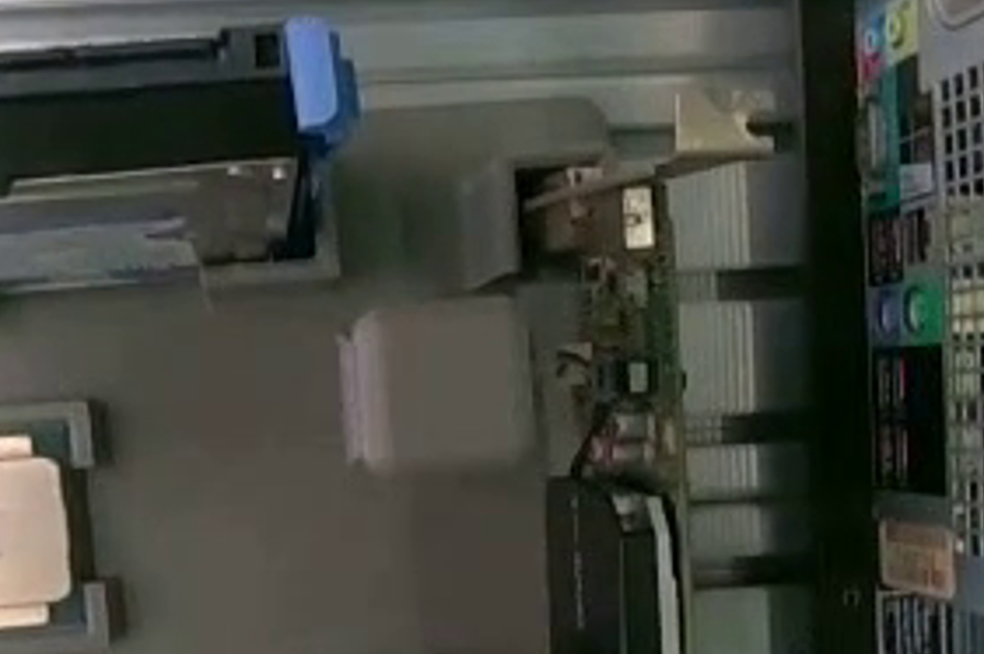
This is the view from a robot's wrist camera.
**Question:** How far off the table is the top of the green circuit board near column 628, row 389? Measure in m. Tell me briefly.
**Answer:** Its top is 0.086 m up.

